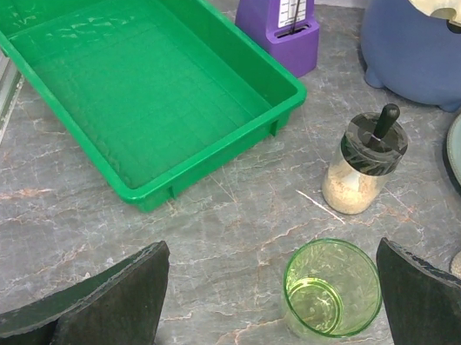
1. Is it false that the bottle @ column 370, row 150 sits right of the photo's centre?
No
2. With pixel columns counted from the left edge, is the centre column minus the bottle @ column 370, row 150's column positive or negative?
Negative
